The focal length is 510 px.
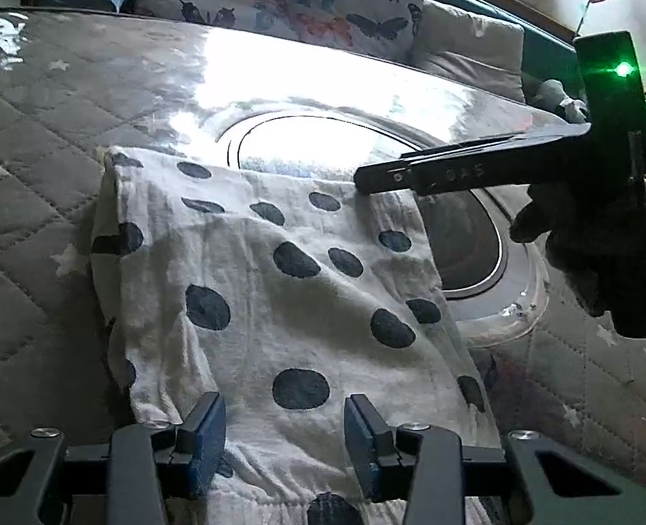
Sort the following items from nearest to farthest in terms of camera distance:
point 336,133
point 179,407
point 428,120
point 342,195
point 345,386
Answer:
point 179,407 < point 345,386 < point 342,195 < point 336,133 < point 428,120

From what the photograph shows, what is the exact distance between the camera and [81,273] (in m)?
0.240

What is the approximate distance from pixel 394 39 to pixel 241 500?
2124 millimetres

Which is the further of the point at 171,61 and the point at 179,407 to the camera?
the point at 171,61

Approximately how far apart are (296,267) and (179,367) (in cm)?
7.2

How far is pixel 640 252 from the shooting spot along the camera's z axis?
0.243 m

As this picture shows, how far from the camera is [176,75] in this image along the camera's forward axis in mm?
453

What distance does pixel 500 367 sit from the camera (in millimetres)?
298

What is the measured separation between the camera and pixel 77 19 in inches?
20.00

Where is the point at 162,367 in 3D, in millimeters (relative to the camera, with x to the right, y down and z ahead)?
(-55, 36, 167)

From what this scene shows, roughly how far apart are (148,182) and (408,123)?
387mm

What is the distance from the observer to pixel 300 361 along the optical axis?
0.192 meters

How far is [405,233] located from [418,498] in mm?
232

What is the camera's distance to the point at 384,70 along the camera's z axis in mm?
679

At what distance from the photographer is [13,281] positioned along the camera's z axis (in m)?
0.220

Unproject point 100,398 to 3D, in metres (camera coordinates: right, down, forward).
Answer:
(-0.093, 0.057, 0.194)

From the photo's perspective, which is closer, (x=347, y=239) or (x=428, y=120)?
(x=347, y=239)

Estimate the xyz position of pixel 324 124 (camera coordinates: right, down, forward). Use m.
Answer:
(0.003, -0.131, 0.468)

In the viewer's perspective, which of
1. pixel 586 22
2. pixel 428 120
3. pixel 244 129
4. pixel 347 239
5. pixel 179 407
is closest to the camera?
pixel 179 407

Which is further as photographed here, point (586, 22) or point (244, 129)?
point (586, 22)

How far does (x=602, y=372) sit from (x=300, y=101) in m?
0.372

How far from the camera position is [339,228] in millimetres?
270

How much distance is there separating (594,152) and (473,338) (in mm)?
139
